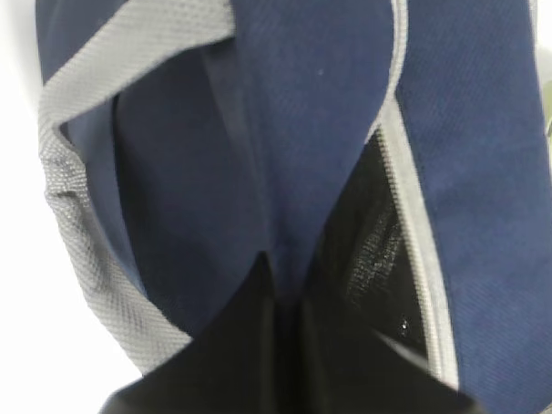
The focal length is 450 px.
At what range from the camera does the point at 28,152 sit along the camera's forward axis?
233 mm

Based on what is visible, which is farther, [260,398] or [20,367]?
[20,367]

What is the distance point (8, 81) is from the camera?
22.3 centimetres

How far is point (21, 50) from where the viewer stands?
8.75 inches

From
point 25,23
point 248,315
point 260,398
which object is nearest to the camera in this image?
point 260,398

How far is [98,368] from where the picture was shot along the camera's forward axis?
0.271 m

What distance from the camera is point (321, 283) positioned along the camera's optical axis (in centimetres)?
10.0

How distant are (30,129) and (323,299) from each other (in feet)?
0.667

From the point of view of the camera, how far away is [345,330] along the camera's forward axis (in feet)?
0.265

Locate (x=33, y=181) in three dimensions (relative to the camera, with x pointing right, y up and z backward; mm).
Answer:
(-127, 14, -237)

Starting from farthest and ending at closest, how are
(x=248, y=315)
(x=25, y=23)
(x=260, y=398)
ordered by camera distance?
(x=25, y=23) > (x=248, y=315) > (x=260, y=398)

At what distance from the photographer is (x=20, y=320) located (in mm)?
250

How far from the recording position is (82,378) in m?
0.269

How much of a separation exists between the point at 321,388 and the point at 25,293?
0.235 m

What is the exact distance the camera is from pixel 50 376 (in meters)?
0.262

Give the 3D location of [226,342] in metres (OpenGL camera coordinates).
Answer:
(-0.008, -0.022, -0.075)

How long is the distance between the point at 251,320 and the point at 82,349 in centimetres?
22.0

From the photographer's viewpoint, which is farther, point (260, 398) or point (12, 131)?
point (12, 131)

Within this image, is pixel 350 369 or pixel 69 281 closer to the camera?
pixel 350 369

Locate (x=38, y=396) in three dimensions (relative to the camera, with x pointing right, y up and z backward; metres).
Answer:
(-0.135, -0.108, -0.263)

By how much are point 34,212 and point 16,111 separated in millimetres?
52

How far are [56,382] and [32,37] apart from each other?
18.9cm
